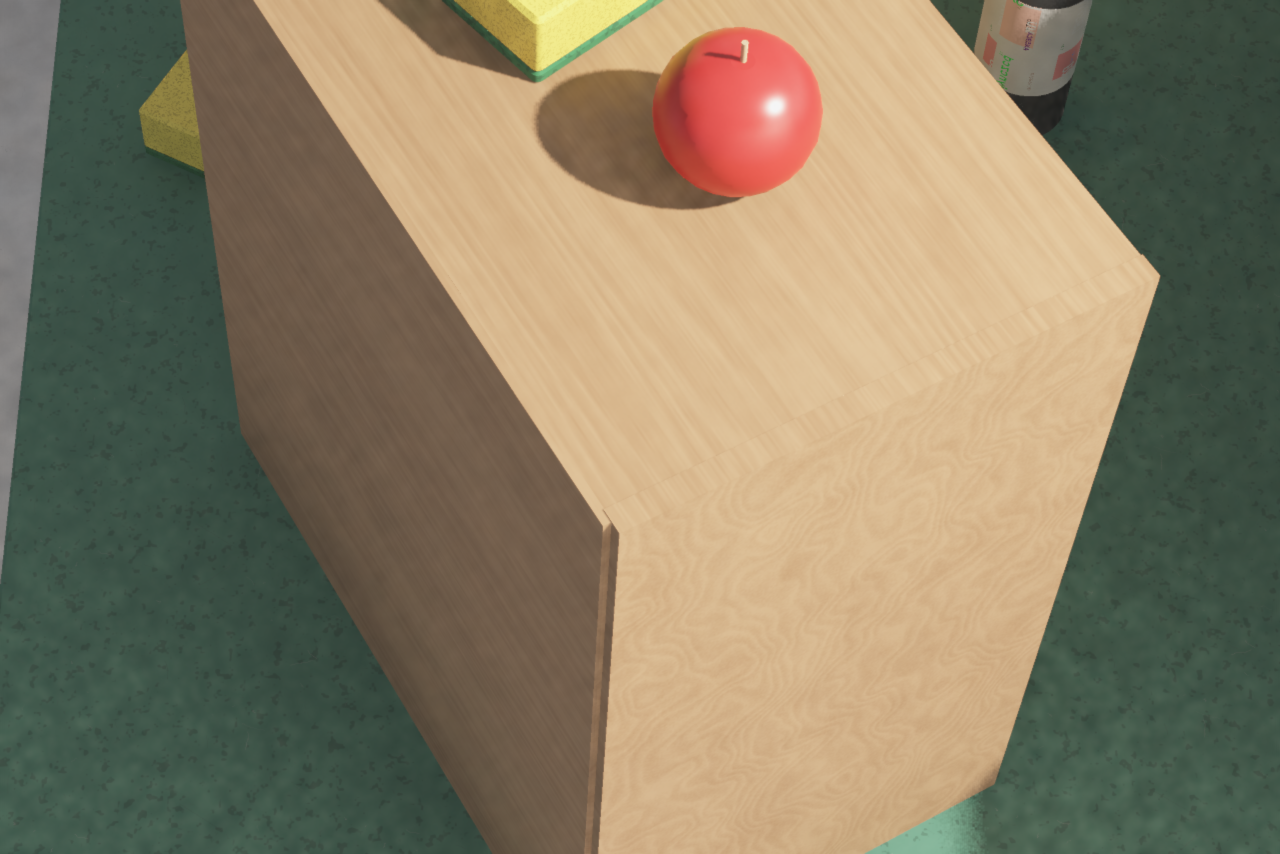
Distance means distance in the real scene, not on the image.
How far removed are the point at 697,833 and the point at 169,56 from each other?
0.656 metres

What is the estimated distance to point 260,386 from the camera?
144.6 centimetres

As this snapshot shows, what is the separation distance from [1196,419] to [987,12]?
0.863 feet

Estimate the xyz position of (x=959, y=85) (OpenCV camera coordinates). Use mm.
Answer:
(128, -137, 1130)

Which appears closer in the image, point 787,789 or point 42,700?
point 787,789

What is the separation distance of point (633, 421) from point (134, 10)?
78.0 cm

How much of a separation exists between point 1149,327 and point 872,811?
0.379 metres

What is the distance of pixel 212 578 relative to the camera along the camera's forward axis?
149.3 centimetres

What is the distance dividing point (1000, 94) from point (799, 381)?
0.165 metres

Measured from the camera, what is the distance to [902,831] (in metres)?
1.426

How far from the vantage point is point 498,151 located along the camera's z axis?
1.102 meters

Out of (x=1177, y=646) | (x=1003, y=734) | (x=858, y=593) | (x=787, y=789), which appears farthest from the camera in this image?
(x=1177, y=646)

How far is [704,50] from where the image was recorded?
1.060m

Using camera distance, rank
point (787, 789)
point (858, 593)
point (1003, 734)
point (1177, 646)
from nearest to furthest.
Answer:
1. point (858, 593)
2. point (787, 789)
3. point (1003, 734)
4. point (1177, 646)

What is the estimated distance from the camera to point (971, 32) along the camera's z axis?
172.6cm

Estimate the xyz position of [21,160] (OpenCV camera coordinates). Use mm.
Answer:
(-601, -259, 2742)

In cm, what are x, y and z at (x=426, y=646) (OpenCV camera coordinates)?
(-10.2, 10.5, 135.1)

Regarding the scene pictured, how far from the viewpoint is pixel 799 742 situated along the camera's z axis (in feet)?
4.123

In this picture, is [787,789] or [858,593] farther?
[787,789]

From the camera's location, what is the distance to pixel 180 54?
5.549ft

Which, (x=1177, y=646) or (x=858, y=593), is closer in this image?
(x=858, y=593)

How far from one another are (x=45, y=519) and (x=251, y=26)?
17.28 inches

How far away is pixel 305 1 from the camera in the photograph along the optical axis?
1.141m
